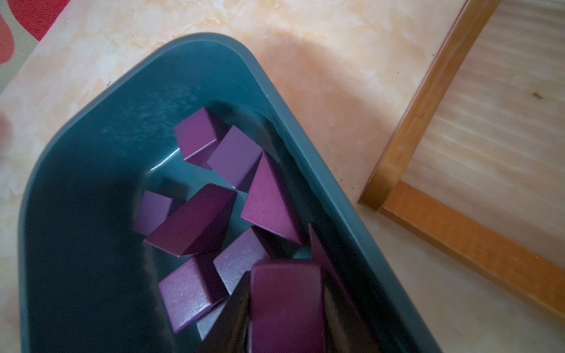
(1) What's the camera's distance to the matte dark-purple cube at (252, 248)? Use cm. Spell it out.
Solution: eleven centimetres
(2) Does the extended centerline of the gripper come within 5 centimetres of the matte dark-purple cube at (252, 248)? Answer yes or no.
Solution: yes
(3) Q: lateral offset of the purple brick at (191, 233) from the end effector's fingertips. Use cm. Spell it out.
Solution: left: six centimetres
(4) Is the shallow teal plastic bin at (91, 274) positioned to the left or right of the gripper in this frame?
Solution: left
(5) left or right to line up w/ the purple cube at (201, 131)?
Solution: left
